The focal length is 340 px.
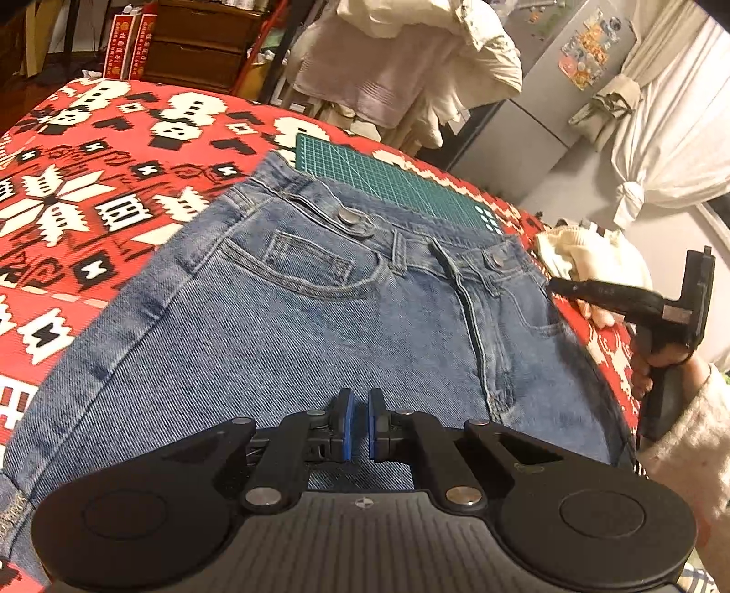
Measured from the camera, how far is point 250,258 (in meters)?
0.193

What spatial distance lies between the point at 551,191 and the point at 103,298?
198.3 centimetres

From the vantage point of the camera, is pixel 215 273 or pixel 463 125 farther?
pixel 463 125

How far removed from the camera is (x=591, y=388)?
1.008ft

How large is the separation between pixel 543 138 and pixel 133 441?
1.849 m

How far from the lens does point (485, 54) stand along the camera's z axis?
611 millimetres

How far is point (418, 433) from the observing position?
92mm

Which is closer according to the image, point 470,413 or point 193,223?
point 193,223

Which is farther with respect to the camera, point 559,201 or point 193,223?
point 559,201

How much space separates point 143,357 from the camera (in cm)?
13.4

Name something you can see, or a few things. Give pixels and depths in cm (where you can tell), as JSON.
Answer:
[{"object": "red blanket", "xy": [69, 192]}, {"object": "jeans", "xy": [292, 319], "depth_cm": 18.5}]

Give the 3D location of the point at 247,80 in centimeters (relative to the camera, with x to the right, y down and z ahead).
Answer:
(-50.8, -102.3, 113.8)

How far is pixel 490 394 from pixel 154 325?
214 mm

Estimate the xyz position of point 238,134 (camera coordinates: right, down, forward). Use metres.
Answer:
(-0.126, -0.182, 0.285)

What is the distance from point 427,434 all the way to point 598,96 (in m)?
1.767

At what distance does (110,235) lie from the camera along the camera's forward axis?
164 mm

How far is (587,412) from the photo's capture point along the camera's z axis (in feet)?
0.915

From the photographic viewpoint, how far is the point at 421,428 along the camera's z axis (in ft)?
0.314
